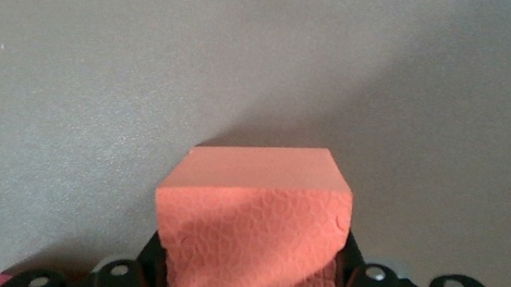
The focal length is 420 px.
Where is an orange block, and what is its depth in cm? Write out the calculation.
Location: (254, 219)
Edges: (162, 245), (343, 245)
Size in the image = 343 - 162 = 181 px
Physical size: about 5.5 cm
Distance from the camera = focal length * physical size / size in the image = 420 * 5.5 / 181 = 12.8 cm
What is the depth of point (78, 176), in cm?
18.5
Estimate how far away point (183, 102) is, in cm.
18.3
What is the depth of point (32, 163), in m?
0.184
